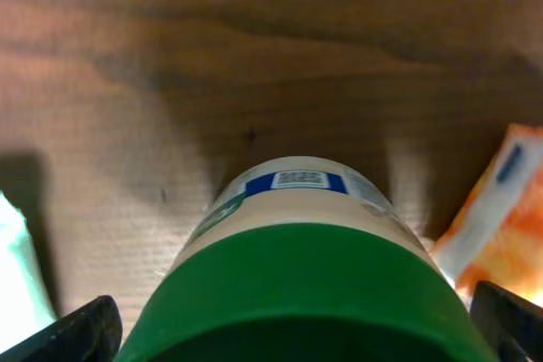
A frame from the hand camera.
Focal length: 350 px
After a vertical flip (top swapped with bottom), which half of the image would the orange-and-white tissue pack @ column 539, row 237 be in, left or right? right
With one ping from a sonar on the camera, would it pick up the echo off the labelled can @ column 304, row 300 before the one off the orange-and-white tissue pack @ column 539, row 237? yes
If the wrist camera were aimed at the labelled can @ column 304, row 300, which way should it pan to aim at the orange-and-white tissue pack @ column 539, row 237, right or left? right
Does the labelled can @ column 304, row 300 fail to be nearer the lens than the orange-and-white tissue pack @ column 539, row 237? no
